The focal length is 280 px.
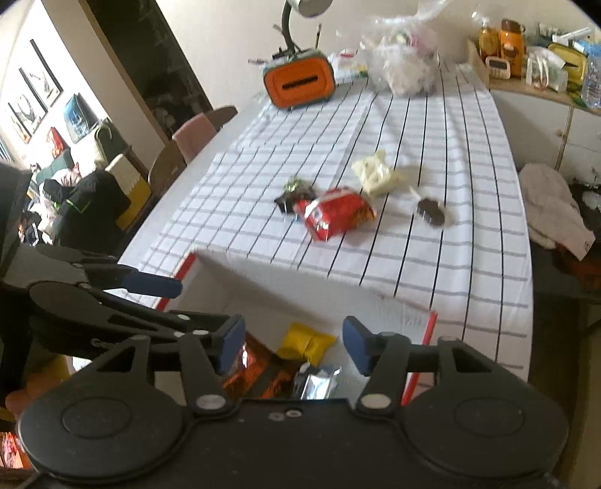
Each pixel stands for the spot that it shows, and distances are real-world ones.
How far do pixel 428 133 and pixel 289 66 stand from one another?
398mm

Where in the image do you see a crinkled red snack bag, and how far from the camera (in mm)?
(338, 218), 382 mm

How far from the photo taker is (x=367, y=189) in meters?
0.422

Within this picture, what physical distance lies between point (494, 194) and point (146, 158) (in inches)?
90.88

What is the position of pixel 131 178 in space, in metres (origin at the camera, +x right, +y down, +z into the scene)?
(-1.214, -0.574, 1.757)

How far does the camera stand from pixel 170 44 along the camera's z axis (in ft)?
7.163

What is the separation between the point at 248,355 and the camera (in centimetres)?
27.4

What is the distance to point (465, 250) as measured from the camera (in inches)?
12.60

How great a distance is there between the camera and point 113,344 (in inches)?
3.89

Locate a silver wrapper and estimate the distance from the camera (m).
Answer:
(316, 382), 0.257 m

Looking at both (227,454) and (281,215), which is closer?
(227,454)

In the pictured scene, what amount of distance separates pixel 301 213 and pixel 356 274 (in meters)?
0.129

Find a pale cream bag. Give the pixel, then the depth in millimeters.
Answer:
(376,175), 418 millimeters

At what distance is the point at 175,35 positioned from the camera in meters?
0.958

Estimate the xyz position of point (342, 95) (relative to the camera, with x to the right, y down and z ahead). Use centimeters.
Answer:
(13.5, -45.8, 69.7)

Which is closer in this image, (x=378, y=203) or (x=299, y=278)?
(x=299, y=278)

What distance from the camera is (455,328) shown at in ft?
0.894

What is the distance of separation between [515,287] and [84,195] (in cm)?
206.8

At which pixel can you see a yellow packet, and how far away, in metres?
[306,340], 0.300 metres

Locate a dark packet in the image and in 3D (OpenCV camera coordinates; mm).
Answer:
(293, 199), at (-3, -90, 443)

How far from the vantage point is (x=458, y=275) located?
307 mm

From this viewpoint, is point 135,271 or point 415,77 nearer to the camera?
point 135,271
